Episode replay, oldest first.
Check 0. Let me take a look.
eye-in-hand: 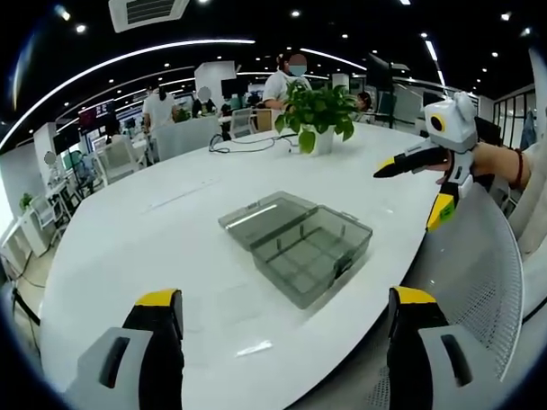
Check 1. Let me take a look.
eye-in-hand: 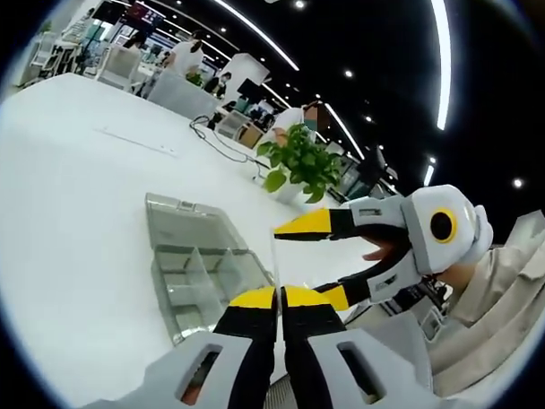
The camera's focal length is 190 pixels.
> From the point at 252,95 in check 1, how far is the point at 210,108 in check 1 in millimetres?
2952 mm.
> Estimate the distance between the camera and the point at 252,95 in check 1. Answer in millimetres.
3522 mm.
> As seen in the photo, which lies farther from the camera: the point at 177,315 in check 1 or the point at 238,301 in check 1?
The point at 177,315 in check 1.
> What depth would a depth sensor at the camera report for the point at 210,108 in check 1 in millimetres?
1089 mm.
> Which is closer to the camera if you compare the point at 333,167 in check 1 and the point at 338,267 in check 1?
The point at 338,267 in check 1.
